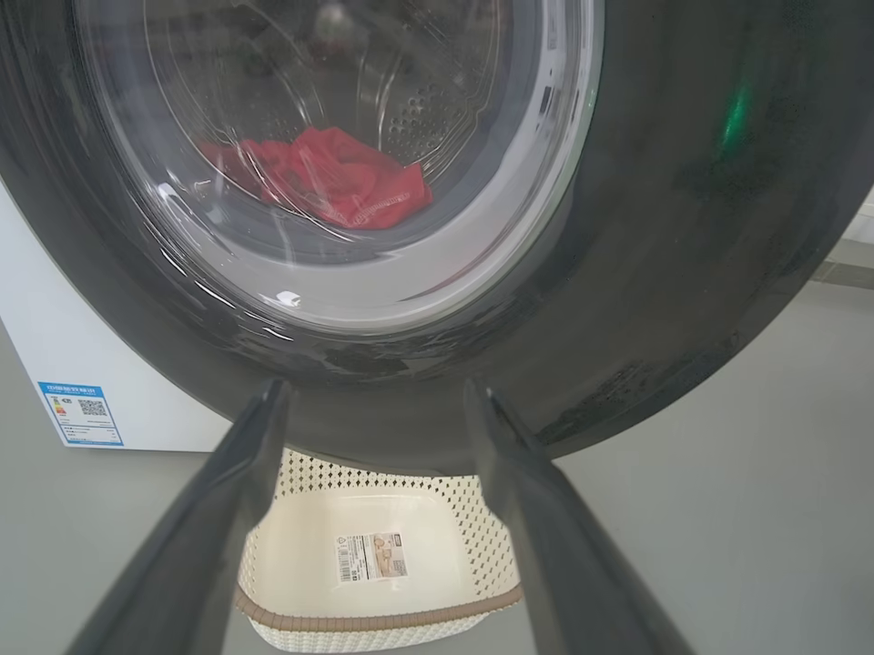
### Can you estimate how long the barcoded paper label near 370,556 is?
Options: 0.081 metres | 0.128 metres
0.081 metres

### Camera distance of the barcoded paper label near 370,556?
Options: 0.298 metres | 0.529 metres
0.529 metres

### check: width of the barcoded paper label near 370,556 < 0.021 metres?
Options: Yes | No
No

